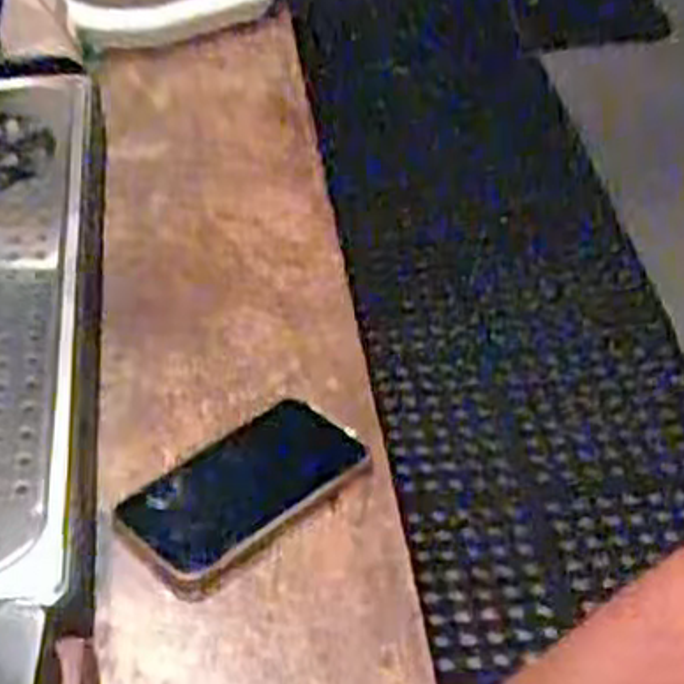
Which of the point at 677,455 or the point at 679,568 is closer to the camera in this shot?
the point at 679,568

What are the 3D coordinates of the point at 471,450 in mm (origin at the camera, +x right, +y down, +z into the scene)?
(97, 82, 986)

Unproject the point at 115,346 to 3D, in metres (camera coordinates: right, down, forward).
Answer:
(-0.144, 0.003, 0.811)

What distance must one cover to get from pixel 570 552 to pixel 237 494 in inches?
17.16

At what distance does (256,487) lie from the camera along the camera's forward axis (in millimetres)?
723

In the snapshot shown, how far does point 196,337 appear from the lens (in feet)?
2.710

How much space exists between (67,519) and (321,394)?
0.648 ft

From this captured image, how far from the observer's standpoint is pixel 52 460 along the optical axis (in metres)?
0.690

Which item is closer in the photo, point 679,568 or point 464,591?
point 679,568

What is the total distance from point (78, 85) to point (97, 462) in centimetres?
37.4

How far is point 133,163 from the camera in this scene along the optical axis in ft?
3.156

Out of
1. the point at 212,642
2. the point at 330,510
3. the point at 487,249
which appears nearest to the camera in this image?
the point at 212,642

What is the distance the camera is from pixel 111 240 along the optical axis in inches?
35.13

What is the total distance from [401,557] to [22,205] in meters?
0.401

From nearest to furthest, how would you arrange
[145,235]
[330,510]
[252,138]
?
[330,510] < [145,235] < [252,138]

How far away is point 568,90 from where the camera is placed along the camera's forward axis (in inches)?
26.89

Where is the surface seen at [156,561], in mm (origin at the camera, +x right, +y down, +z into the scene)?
(-98, 117, 675)

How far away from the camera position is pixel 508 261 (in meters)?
0.822

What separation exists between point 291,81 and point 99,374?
0.371m

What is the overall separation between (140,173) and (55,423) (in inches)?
11.50

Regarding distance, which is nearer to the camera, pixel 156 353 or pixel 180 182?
pixel 156 353

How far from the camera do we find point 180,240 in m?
0.904

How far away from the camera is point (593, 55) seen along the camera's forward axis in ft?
2.168
